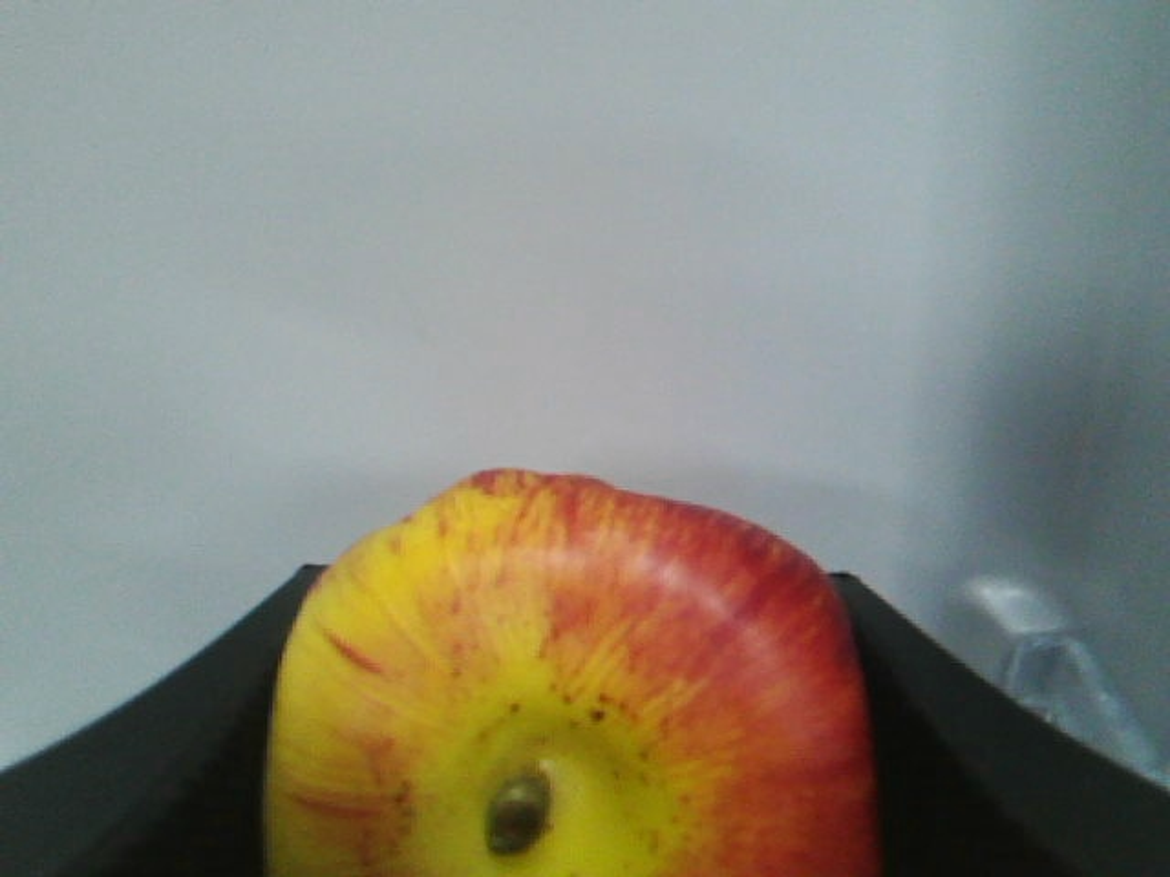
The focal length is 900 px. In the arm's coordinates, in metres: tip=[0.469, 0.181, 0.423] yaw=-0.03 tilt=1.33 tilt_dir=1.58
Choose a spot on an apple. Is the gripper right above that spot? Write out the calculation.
Apple: pixel (585, 605)
Spot straight below the gripper: (583, 638)
Gap right in the image ≈ 0.004 m
Gap up in the image ≈ -0.019 m, ignoring height (the point only appears above the landing spot because of the viewpoint)
Image right, in the arm's axes = (cos(yaw), sin(yaw)) = (cos(-0.03), sin(-0.03)) = (1.000, -0.030)
Image up, in the arm's axes = (-sin(yaw), cos(yaw)) = (0.030, 1.000)
Move = gap right × image right + gap up × image up = 0.004 × (1.000, -0.030) + (-0.019) × (0.030, 1.000) = (0.003, -0.019) m
New position = tip + move = (0.469, 0.181) + (0.003, -0.019) = (0.472, 0.162) m
Distance to move = √(0.003² + (-0.019)²) = 0.019 m
Lined up (within 0.02 m)? 0.019 < 0.02, so yes
